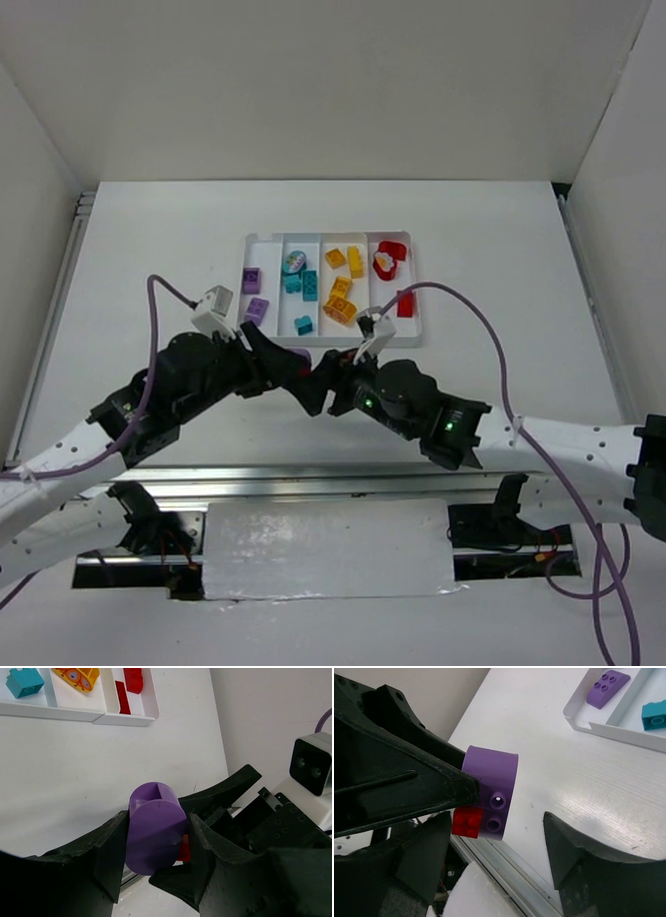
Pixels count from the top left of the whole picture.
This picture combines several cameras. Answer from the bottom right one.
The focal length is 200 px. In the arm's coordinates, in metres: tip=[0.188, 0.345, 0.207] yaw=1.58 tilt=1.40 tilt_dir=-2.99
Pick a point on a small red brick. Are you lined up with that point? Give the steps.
Small red brick: pixel (468, 823)
Where the gripper would land if it went straight down: (496, 817)
Error right in the picture ≈ 0.009 m (measured in the arm's xy plane; from this camera angle, the point appears left of the landing spot)
Error up in the picture ≈ -0.016 m
Picture right, in the arm's axes = (cos(yaw), sin(yaw)) = (cos(1.58), sin(1.58)) = (-0.009, 1.000)
Picture up, in the arm's axes = (-sin(yaw), cos(yaw)) = (-1.000, -0.009)
Move = error right × picture right + error up × picture up = 0.009 × (-0.009, 1.000) + (-0.016) × (-1.000, -0.009) = (0.016, 0.009) m
Goal = tip + move = (0.188, 0.345) + (0.016, 0.009) = (0.204, 0.354) m
Length of the move = √(0.016² + 0.009²) = 0.018 m
Lined up (within 0.02 m)? 0.018 < 0.02, so yes
